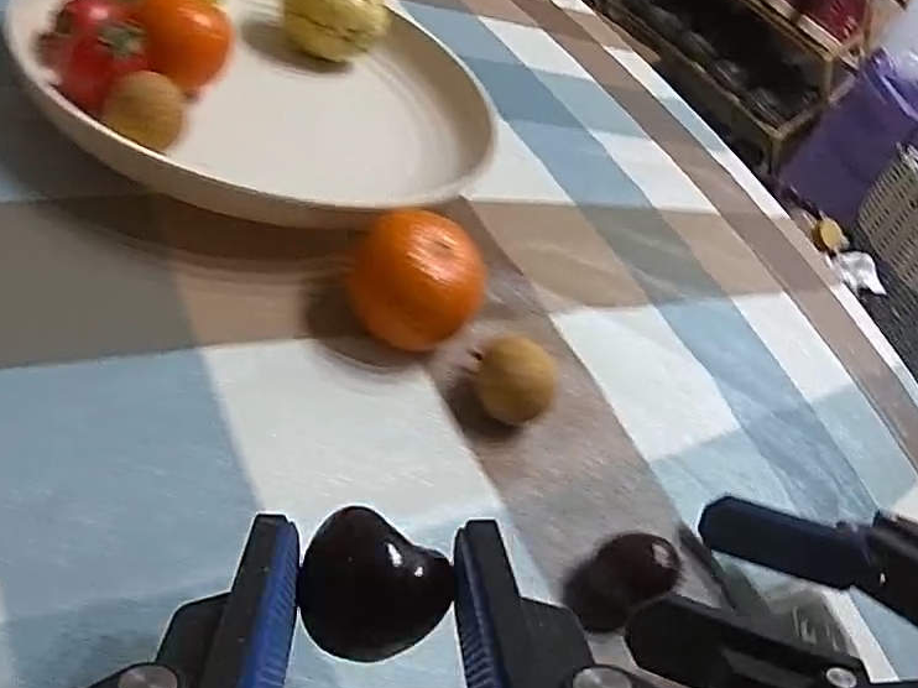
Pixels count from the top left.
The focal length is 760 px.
If someone said the small brown fruit seen at [515, 374] is to the right of the yellow-green fruit seen at [335, 5] in this photo, would they be wrong?
A: no
B: yes
Answer: A
With left and right reversed by mistake, which of the yellow-green fruit seen at [335, 5] or the small brown fruit seen at [515, 374] would be picked as 'the one on the right'?
A: the yellow-green fruit
B: the small brown fruit
Answer: A
Would the part of the cream plate seen at [287, 139] be in the half of this photo touching the neighbouring image if the neighbour went on the right?
A: yes
B: no
Answer: B
If only a small saucer is free to put one down on, which would fit on it less easily, the yellow-green fruit seen at [335, 5] or the small brown fruit seen at [515, 374]?
A: the yellow-green fruit
B: the small brown fruit
Answer: A
